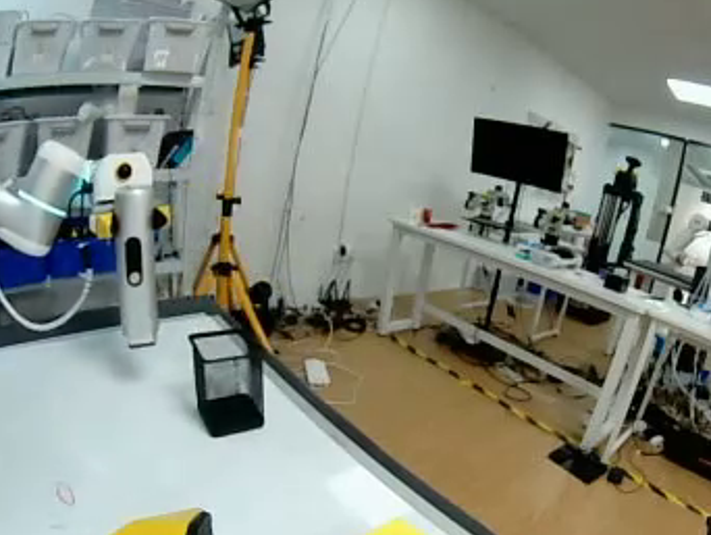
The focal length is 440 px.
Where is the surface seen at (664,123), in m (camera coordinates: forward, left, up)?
(4.538, -3.890, 2.094)

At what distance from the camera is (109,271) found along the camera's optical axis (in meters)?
1.712

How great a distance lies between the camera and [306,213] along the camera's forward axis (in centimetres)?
294.4

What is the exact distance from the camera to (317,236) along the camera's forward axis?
303.9 cm

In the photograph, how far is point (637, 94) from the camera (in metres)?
4.250

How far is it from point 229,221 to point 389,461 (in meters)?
1.642

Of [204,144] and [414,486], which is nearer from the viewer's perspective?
[414,486]

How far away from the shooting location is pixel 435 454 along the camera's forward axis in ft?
5.410

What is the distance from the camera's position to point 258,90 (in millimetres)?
2532

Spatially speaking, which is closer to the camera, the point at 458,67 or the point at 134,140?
the point at 134,140

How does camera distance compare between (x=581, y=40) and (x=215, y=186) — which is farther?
(x=581, y=40)

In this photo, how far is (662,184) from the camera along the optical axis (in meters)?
4.624

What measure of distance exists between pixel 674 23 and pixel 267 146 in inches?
123.74

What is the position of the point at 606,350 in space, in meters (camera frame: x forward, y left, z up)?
(2.984, -1.947, -0.625)

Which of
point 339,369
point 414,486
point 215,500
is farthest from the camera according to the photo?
point 339,369

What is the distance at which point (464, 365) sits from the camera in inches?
98.28

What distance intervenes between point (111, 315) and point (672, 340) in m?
2.223

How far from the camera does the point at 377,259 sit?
3392 millimetres

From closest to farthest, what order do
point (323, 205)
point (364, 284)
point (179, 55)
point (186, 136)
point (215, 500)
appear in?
point (215, 500)
point (179, 55)
point (186, 136)
point (323, 205)
point (364, 284)

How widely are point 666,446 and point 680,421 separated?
0.329m

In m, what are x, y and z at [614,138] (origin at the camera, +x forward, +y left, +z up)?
(5.117, -3.422, 1.921)

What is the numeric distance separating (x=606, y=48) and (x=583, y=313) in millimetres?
2702

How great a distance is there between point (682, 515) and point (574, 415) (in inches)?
33.46
